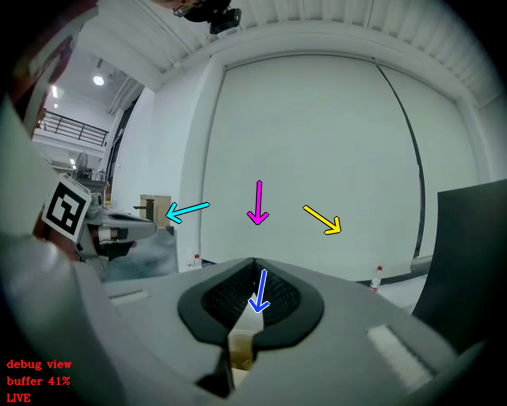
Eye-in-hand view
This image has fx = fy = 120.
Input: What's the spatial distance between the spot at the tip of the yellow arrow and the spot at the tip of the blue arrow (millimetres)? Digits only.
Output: 672
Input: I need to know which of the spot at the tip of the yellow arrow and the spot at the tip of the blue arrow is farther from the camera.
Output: spot at the tip of the yellow arrow
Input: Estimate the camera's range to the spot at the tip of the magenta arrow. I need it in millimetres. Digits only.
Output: 780
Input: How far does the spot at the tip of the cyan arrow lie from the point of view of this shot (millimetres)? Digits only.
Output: 752
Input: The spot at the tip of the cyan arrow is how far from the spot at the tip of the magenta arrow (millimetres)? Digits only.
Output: 641
